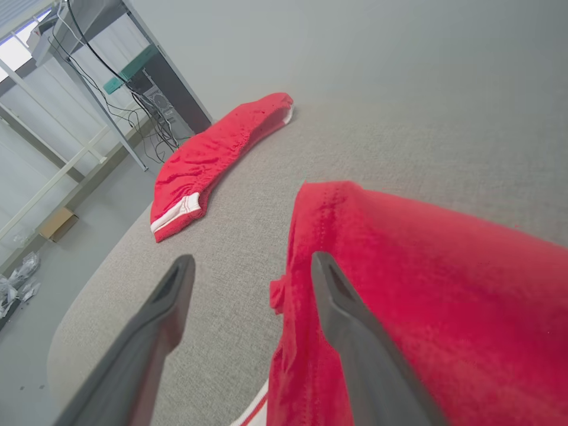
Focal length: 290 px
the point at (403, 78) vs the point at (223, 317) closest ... point at (223, 317)
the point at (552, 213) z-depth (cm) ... 15.0
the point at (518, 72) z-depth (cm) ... 24.8
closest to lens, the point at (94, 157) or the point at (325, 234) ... point at (325, 234)
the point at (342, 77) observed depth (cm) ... 66.9
